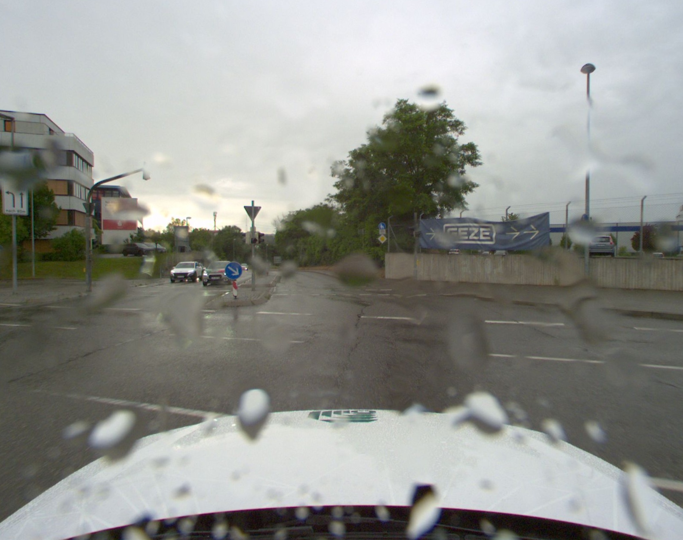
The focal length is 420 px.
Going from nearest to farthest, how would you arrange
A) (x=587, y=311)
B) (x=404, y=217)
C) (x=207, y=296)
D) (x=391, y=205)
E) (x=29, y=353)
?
(x=29, y=353)
(x=587, y=311)
(x=207, y=296)
(x=391, y=205)
(x=404, y=217)

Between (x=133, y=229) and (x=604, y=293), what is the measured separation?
260 ft

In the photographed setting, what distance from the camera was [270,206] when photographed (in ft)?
47.2

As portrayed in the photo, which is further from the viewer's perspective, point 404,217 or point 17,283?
point 17,283

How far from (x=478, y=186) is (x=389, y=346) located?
2022 cm

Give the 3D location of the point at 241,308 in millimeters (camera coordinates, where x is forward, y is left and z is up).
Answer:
(12303, 2947, -1108)

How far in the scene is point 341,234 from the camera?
48.4 metres

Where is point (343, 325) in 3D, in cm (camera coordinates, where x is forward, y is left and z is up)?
(917, -5, -119)

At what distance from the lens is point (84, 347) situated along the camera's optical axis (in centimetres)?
763

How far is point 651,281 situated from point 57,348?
16.8m

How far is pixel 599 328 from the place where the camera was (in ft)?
27.5

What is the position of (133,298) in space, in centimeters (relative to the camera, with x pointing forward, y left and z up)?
(1764, 879, -117)

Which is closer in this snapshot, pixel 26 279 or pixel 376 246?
pixel 376 246

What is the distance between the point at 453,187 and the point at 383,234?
5.31 meters

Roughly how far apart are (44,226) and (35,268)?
5.84 m

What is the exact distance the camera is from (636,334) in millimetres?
7574

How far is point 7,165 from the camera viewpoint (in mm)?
36107

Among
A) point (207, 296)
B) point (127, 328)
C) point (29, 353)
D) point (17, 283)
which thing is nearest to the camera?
point (29, 353)

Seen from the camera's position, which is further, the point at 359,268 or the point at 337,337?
the point at 359,268

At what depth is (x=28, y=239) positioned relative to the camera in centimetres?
3776

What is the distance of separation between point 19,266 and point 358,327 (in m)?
38.4

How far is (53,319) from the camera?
37.9 ft

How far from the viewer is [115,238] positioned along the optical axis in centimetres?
7560
